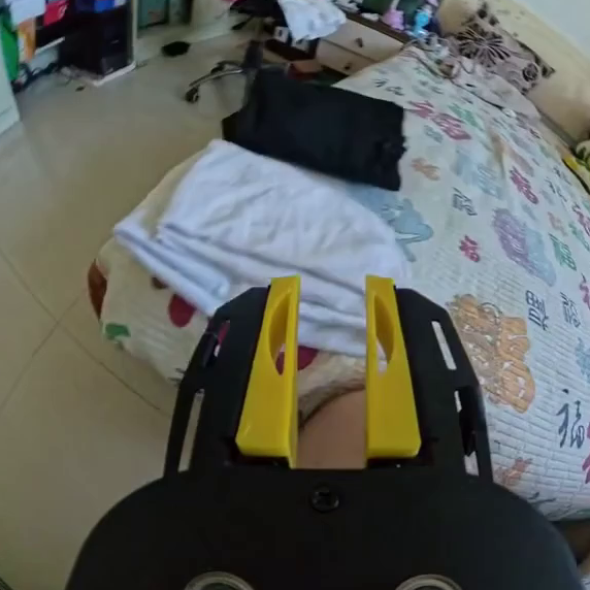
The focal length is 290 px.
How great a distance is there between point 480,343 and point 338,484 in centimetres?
41.1

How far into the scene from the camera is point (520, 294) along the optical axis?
1.423 ft

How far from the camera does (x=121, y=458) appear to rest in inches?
23.99

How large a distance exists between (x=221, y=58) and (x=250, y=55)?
23.04 inches

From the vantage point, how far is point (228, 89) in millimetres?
1352

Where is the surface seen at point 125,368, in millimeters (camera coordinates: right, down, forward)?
(-462, 203, 710)

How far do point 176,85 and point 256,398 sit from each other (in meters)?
1.84

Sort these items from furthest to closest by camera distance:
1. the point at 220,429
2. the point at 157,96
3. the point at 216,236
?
the point at 157,96 > the point at 216,236 > the point at 220,429

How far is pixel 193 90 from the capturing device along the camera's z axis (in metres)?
1.21

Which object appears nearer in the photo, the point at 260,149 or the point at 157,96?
the point at 260,149

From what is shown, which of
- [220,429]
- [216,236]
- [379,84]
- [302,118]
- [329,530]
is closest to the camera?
[329,530]

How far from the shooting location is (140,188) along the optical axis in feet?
3.19

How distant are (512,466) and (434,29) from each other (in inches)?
88.75

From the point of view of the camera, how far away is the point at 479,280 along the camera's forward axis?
0.43 metres

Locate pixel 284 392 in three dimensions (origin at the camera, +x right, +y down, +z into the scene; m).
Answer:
(-0.003, 0.026, 0.076)

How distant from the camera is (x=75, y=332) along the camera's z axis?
719 millimetres

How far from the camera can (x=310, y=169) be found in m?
0.44

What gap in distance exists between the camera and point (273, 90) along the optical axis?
41.0 cm

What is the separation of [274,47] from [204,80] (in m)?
0.61

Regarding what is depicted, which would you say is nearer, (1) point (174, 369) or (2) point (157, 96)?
(1) point (174, 369)

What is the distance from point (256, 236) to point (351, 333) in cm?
13.7

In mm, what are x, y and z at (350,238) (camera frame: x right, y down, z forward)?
(61, -63, 316)

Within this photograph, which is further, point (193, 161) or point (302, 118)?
point (302, 118)
